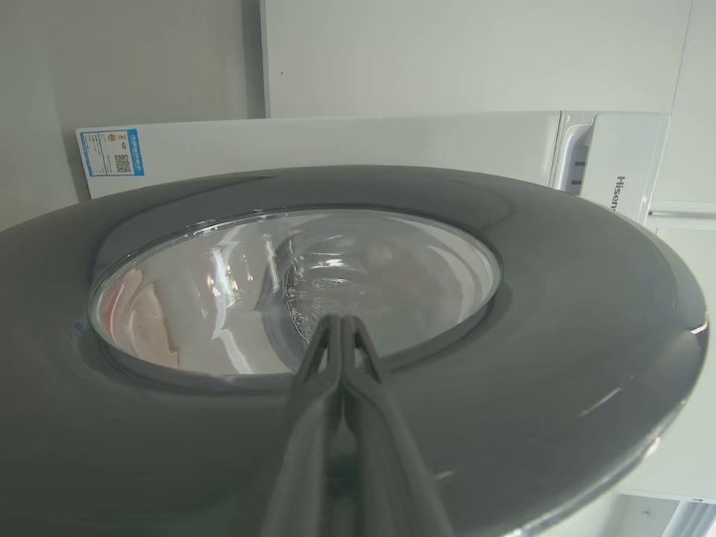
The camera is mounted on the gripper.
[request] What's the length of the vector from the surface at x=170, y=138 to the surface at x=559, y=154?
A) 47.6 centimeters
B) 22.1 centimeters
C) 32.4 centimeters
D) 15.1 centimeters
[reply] A) 47.6 centimeters
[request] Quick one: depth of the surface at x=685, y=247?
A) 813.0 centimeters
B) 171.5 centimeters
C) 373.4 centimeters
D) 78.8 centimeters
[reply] D) 78.8 centimeters
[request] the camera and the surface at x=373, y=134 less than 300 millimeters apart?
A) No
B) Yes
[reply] A) No
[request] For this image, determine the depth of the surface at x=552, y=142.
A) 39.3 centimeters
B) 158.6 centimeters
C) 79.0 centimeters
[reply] A) 39.3 centimeters
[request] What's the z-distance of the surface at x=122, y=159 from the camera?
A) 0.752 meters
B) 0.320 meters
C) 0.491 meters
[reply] C) 0.491 meters
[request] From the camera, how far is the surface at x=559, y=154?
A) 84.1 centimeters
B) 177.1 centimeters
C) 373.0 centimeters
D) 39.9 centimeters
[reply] D) 39.9 centimeters
